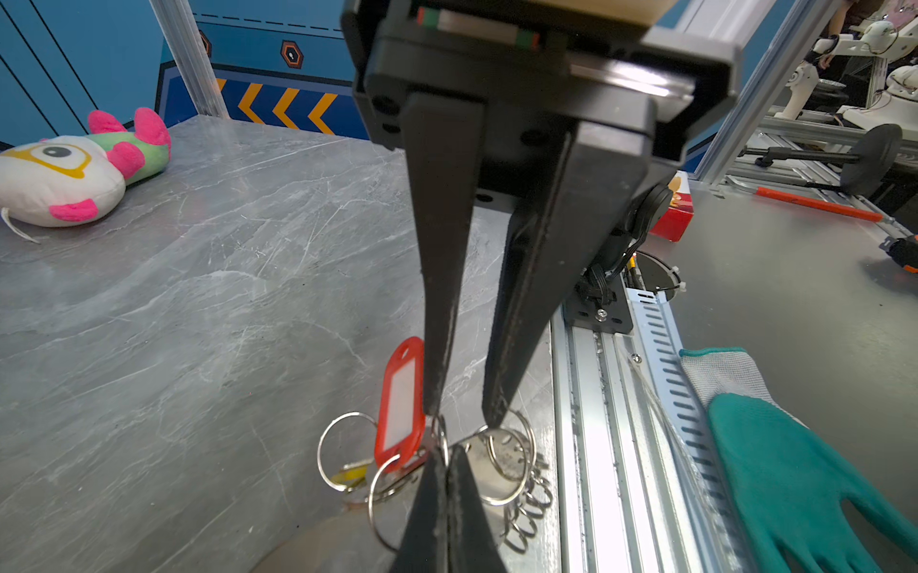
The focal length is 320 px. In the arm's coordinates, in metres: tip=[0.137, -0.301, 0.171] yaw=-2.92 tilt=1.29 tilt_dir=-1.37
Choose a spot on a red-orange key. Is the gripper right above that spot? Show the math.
Red-orange key: at (399, 432)
Spot straight below the gripper: (430, 566)
Error right in the picture: about -0.014 m
Error up in the picture: about 0.009 m
Picture right, in the arm's axes = (cos(yaw), sin(yaw)) = (cos(-2.92), sin(-2.92)) = (-0.976, -0.220)
Picture up, in the arm's axes = (-sin(yaw), cos(yaw)) = (0.220, -0.976)
Move = error right * picture right + error up * picture up = -0.014 * (-0.976, -0.220) + 0.009 * (0.220, -0.976) = (0.016, -0.006) m
New position = tip + move = (0.137, -0.301) + (0.016, -0.006) = (0.153, -0.307) m
Distance to move = sqrt(0.016^2 + (-0.006)^2) = 0.017 m
Lined up (within 0.02 m)? 0.017 < 0.02, so yes
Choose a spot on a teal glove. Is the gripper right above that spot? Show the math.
Teal glove: at (792, 480)
Spot straight below the gripper: (430, 566)
Error right in the picture: about 0.262 m
Error up in the picture: about 0.041 m
Picture right, in the arm's axes = (cos(yaw), sin(yaw)) = (cos(-2.92), sin(-2.92)) = (-0.976, -0.220)
Picture up, in the arm's axes = (-sin(yaw), cos(yaw)) = (0.220, -0.976)
Move = error right * picture right + error up * picture up = 0.262 * (-0.976, -0.220) + 0.041 * (0.220, -0.976) = (-0.247, -0.098) m
New position = tip + move = (0.137, -0.301) + (-0.247, -0.098) = (-0.110, -0.399) m
Distance to move = sqrt((-0.247)^2 + (-0.098)^2) = 0.266 m
Lined up (within 0.02 m)? 0.266 >= 0.02, so no
